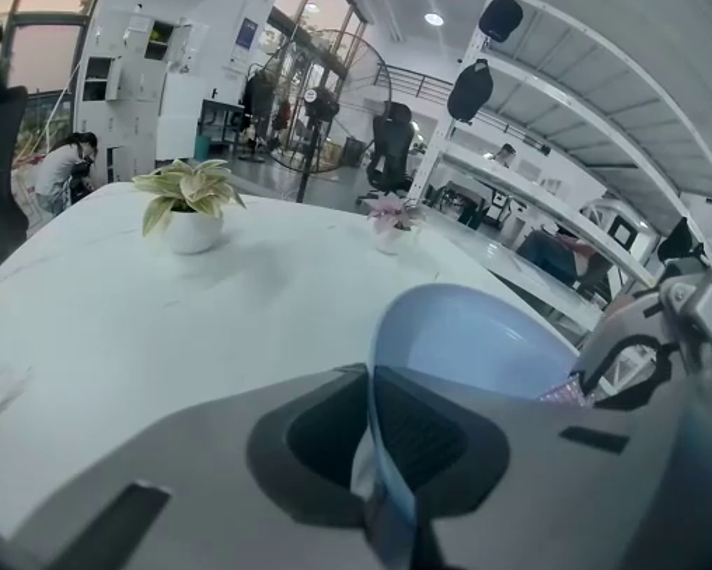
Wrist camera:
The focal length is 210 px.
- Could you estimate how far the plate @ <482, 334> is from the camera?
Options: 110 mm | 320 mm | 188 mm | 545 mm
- 188 mm
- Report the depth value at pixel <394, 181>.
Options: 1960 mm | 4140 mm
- 1960 mm
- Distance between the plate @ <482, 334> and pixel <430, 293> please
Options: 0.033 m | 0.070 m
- 0.070 m
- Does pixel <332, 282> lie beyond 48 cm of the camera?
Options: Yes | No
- No
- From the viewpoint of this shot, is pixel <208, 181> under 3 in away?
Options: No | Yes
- No
